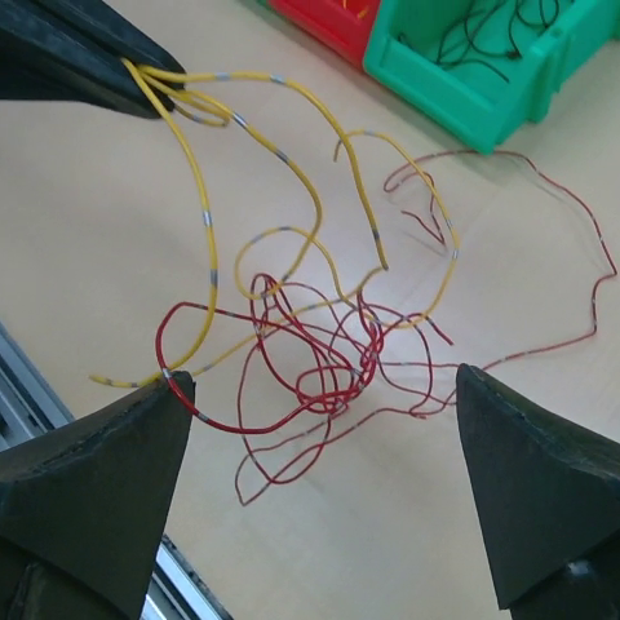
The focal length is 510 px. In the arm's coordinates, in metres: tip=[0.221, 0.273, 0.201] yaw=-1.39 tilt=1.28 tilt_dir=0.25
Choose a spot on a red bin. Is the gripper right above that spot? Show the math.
Red bin: pixel (340, 25)
Going straight down, the gripper lands at: (398, 456)
Error right in the image ≈ -0.020 m
Error up in the image ≈ 0.302 m
Image right, in the arm's axes = (cos(yaw), sin(yaw)) = (cos(-1.39), sin(-1.39)) = (0.180, -0.984)
Image up, in the arm's axes = (-sin(yaw), cos(yaw)) = (0.984, 0.180)
Move = error right × image right + error up × image up = -0.020 × (0.180, -0.984) + 0.302 × (0.984, 0.180) = (0.294, 0.074) m
New position = tip + move = (0.221, 0.273) + (0.294, 0.074) = (0.515, 0.347) m
Distance to move = √(0.294² + 0.074²) = 0.303 m
Lined up (within 0.02 m)? 0.303 ≥ 0.02, so no
